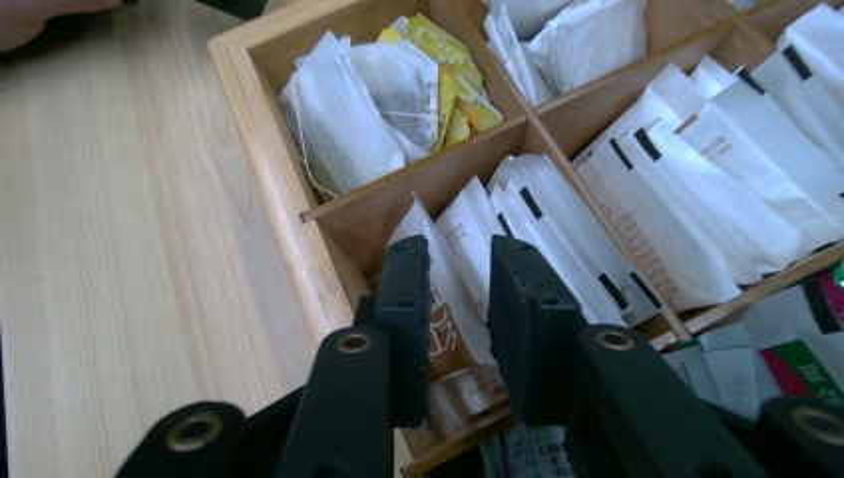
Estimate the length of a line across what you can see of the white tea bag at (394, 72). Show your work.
Physical span ~ 2.8 cm
Edge pixels: (394, 42), (394, 126)
Span in the image = 126 - 42 = 84 px
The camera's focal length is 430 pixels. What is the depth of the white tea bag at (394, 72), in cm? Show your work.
Depth = focal length * physical span / span in the image = 430 * 2.8 / 84 = 14.3 cm
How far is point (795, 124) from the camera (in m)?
0.117
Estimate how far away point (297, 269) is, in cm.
11.7
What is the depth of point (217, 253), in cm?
20.6
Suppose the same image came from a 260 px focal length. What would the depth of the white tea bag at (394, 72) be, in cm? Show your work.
Depth = focal length * physical span / span in the image = 260 * 2.8 / 84 = 8.7 cm
